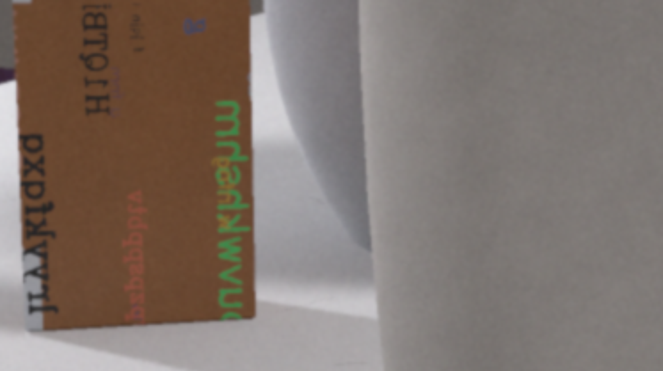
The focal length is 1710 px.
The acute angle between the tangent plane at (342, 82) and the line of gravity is 11 degrees.
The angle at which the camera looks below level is 13 degrees.
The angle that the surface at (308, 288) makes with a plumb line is 90 degrees.
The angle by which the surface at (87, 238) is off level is 90 degrees.
